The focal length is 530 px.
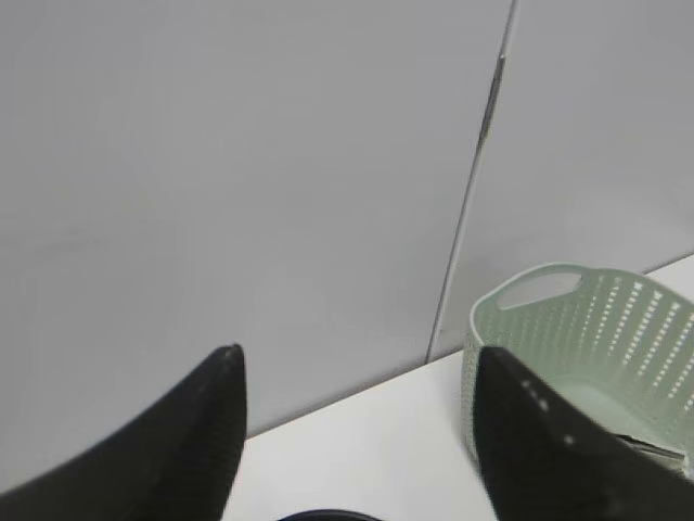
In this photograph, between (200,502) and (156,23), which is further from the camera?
(156,23)

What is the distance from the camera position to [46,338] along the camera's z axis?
0.220 metres

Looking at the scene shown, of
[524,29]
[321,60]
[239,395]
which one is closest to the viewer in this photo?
[239,395]

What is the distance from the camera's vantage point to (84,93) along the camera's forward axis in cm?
18.1

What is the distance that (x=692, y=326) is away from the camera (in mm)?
322

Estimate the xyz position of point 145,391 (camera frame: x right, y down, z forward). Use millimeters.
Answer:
(-98, 73, 263)

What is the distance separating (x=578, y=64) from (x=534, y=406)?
27.2 cm

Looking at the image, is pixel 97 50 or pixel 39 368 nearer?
pixel 97 50

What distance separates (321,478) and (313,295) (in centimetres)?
10.5

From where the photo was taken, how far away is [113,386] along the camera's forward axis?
0.251 metres

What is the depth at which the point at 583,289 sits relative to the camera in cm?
34.7

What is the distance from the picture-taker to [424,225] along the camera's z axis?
12.17 inches

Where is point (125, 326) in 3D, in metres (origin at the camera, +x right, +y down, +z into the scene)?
(-0.098, 0.037, 0.237)

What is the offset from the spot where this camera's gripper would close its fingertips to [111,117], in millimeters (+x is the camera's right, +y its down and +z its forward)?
(-86, -79, 70)

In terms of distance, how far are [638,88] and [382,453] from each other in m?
0.283

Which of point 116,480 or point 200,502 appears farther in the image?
point 200,502

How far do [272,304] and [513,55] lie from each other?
179 mm

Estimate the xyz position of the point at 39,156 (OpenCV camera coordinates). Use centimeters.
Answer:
(-10.5, -2.9, 18.4)

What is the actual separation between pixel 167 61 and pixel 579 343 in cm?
31.4

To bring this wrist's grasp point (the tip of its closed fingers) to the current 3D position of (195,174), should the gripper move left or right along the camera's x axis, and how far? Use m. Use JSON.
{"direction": "left", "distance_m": 0.064}

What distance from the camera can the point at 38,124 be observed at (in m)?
0.179

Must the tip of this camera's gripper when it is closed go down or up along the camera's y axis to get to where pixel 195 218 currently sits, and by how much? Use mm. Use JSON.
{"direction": "up", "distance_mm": 45}

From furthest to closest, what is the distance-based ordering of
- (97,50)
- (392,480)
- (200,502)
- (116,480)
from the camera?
(392,480) → (97,50) → (200,502) → (116,480)

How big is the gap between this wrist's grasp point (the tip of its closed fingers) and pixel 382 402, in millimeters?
243

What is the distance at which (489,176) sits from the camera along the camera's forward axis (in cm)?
31.7

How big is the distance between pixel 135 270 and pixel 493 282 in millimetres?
248

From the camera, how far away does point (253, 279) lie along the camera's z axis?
26.2 centimetres
